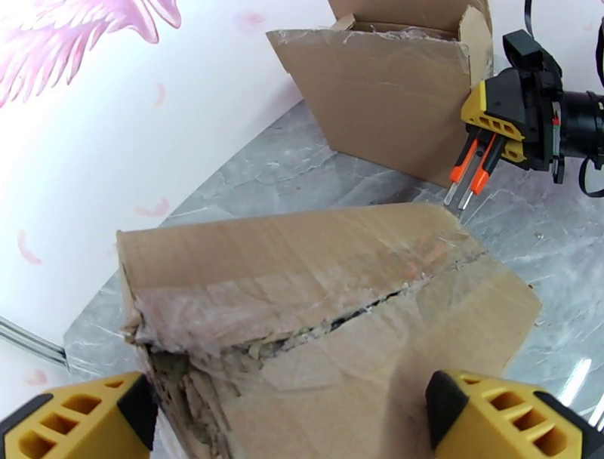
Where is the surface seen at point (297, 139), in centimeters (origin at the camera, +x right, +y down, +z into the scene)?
(0.6, -16.9, 53.9)

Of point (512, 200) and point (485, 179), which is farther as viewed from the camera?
point (512, 200)

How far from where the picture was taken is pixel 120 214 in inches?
19.48

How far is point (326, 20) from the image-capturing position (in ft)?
1.711

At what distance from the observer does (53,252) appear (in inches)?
17.06

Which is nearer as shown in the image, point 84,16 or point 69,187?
point 84,16

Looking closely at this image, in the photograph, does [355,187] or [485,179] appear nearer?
[485,179]

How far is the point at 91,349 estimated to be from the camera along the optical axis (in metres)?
0.459

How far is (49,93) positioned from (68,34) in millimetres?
92

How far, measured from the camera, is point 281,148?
0.542 m

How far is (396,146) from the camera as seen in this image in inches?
14.89

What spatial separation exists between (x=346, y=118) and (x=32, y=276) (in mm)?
592

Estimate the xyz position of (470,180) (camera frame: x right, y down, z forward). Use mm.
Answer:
(145, -46, 230)

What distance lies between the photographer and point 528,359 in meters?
0.242

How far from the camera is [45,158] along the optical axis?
355mm

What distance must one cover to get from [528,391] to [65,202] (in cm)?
57.4

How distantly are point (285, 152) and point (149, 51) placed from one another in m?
0.289

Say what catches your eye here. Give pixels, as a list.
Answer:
- express box (325, 303)
